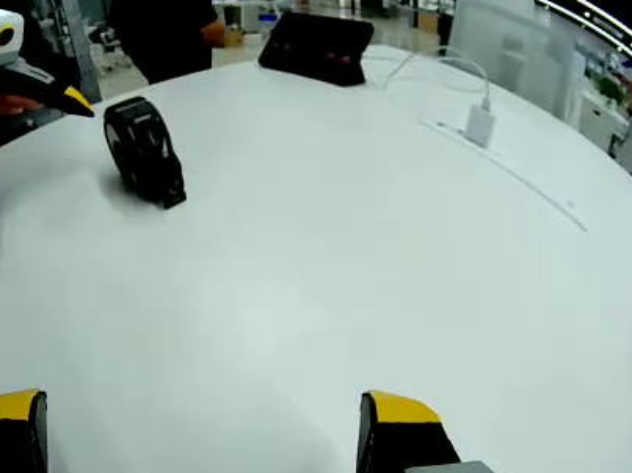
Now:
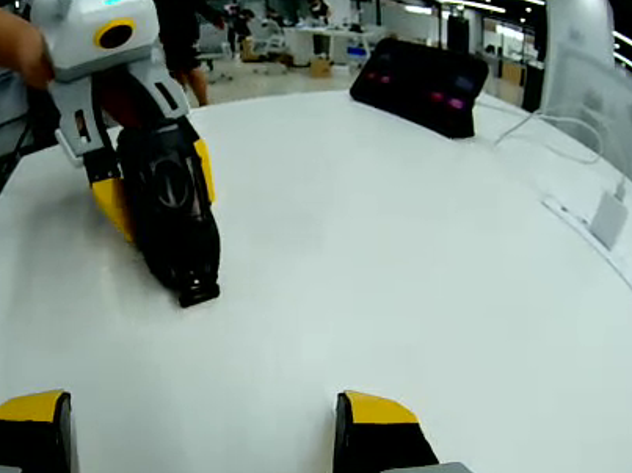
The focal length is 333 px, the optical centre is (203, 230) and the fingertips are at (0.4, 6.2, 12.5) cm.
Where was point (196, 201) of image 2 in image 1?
[171, 142]
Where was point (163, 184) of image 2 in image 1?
[146, 133]
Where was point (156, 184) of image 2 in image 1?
[140, 133]
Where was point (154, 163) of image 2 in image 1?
[137, 121]
